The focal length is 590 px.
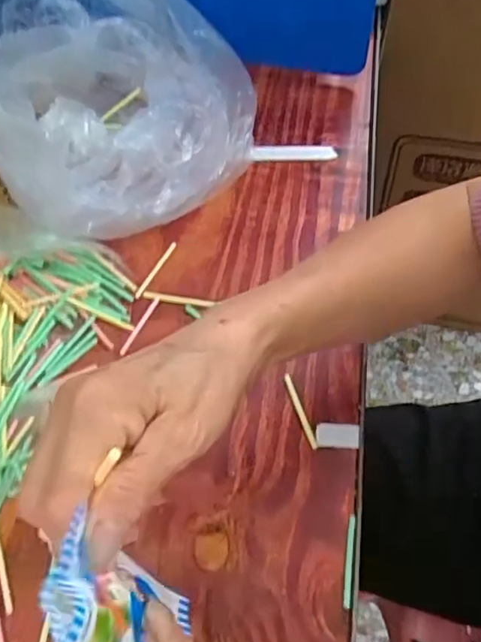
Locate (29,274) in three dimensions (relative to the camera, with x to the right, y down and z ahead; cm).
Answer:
(-17.5, -3.9, 50.0)

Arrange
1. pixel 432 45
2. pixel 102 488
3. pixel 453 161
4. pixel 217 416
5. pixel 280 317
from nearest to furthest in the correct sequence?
1. pixel 102 488
2. pixel 217 416
3. pixel 280 317
4. pixel 432 45
5. pixel 453 161

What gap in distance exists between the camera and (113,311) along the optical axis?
487 millimetres

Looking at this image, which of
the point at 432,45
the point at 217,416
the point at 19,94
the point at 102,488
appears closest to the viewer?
the point at 102,488

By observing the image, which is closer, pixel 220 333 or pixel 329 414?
pixel 220 333

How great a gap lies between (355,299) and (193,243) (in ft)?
0.761

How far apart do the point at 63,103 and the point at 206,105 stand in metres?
0.126

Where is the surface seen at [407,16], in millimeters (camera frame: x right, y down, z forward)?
(198, -359, 699)

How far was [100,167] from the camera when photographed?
50.6cm

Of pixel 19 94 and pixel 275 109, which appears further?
pixel 275 109

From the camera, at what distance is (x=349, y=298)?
0.327 metres

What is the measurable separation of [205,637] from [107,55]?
48.7 cm

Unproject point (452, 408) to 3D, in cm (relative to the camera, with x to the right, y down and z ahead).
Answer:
(19.9, 8.2, 54.1)

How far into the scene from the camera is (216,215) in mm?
535

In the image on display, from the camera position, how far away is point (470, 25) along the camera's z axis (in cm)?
73.9

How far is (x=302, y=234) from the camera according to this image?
0.532 meters

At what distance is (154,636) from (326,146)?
0.478 meters

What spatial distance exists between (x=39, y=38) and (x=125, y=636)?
51.9 cm

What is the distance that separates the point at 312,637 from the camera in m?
0.352

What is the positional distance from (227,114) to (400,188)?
481mm

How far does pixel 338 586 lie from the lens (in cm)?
36.7

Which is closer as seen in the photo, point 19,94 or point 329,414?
point 329,414

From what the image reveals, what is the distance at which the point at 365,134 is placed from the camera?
59.5 cm
